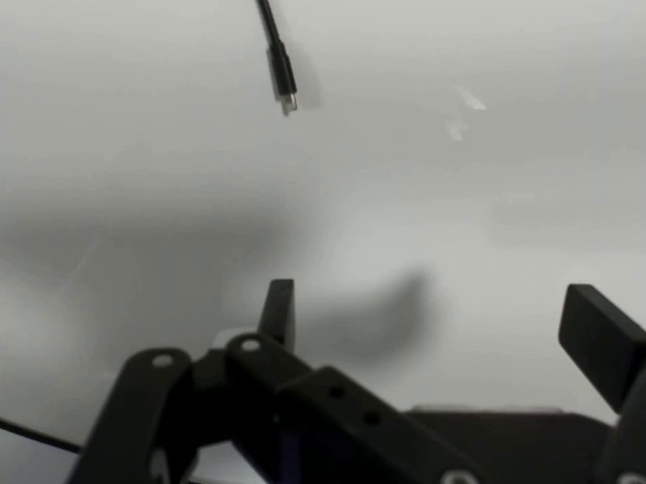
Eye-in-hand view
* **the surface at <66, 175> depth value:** 22 centimeters
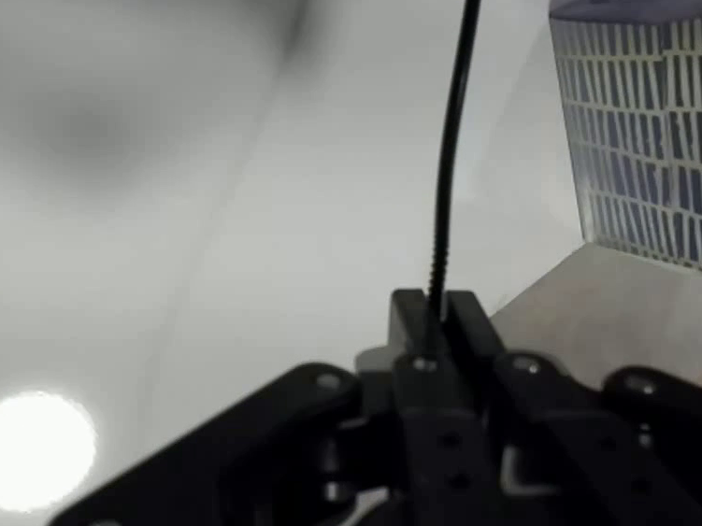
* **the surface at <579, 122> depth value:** 31 centimeters
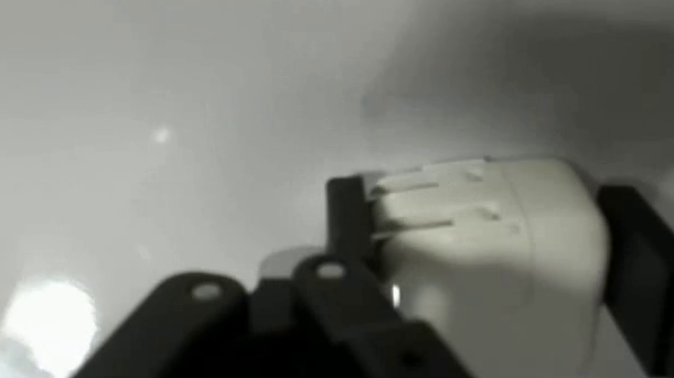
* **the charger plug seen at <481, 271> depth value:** 15 centimeters
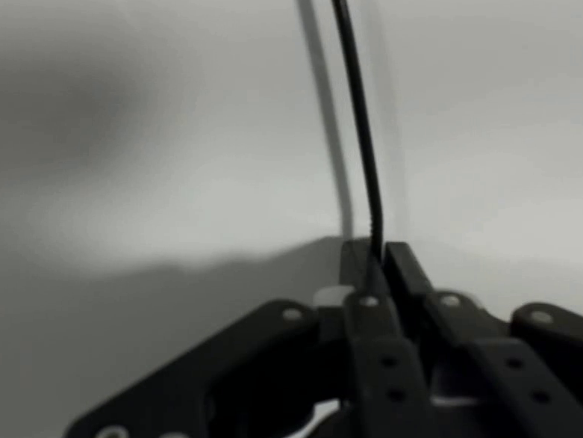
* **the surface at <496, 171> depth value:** 18 centimeters
